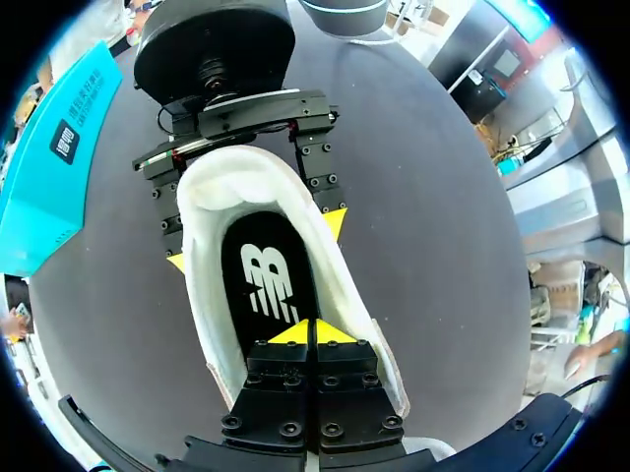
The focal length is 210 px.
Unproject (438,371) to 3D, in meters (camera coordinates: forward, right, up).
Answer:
(0.173, 0.144, -0.151)

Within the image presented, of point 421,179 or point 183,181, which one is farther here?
point 421,179

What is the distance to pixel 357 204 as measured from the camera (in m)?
0.193

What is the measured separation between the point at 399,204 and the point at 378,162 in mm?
50

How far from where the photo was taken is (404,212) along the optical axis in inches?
7.84

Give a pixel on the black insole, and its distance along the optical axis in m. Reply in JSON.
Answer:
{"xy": [261, 280], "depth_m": 0.125}

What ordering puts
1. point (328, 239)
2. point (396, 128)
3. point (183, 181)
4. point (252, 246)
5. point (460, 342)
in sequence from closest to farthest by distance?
point (183, 181), point (328, 239), point (252, 246), point (460, 342), point (396, 128)

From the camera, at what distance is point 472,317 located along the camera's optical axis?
0.627 ft

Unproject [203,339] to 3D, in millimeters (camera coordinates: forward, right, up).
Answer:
(81, -53, -47)

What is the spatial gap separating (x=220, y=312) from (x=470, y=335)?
0.898 ft

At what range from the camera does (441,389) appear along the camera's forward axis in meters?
0.168

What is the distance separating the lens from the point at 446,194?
215mm

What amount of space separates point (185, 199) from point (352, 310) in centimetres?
8.6

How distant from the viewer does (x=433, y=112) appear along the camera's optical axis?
0.809 ft

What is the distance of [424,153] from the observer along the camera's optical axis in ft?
0.727

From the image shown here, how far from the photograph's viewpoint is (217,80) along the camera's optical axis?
69 millimetres

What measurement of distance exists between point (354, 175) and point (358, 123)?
7.6 cm
